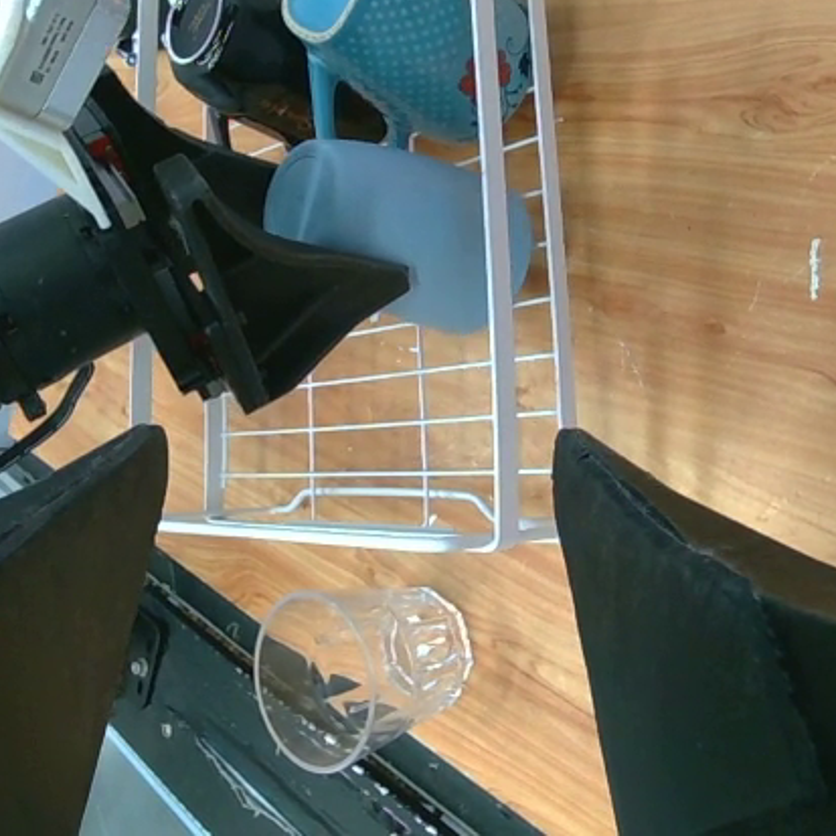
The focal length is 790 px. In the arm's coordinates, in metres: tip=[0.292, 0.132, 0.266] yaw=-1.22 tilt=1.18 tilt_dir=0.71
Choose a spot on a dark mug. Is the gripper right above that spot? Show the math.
Dark mug: pixel (237, 57)
Going straight down, the gripper lands at: (754, 470)
Offset right in the picture ≈ -0.175 m
Offset up in the picture ≈ 0.194 m
Picture right, in the arm's axes = (cos(yaw), sin(yaw)) = (cos(-1.22), sin(-1.22)) = (0.344, -0.939)
Picture up, in the arm's axes = (-sin(yaw), cos(yaw)) = (0.939, 0.344)
Move = offset right × picture right + offset up × picture up = -0.175 × (0.344, -0.939) + 0.194 × (0.939, 0.344) = (0.122, 0.231) m
Goal = tip + move = (0.292, 0.132) + (0.122, 0.231) = (0.414, 0.363) m
Distance to move = √(0.122² + 0.231²) = 0.261 m
Lined up (within 0.02 m)? 0.261 ≥ 0.02, so no
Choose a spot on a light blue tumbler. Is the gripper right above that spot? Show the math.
Light blue tumbler: pixel (349, 197)
Going straight down, the gripper lands at: (754, 470)
Offset right in the picture ≈ -0.098 m
Offset up in the picture ≈ 0.103 m
Picture right, in the arm's axes = (cos(yaw), sin(yaw)) = (cos(-1.22), sin(-1.22)) = (0.344, -0.939)
Picture up, in the arm's axes = (-sin(yaw), cos(yaw)) = (0.939, 0.344)
Move = offset right × picture right + offset up × picture up = -0.098 × (0.344, -0.939) + 0.103 × (0.939, 0.344) = (0.063, 0.127) m
Goal = tip + move = (0.292, 0.132) + (0.063, 0.127) = (0.355, 0.259) m
Distance to move = √(0.063² + 0.127²) = 0.142 m
Lined up (within 0.02 m)? 0.142 ≥ 0.02, so no
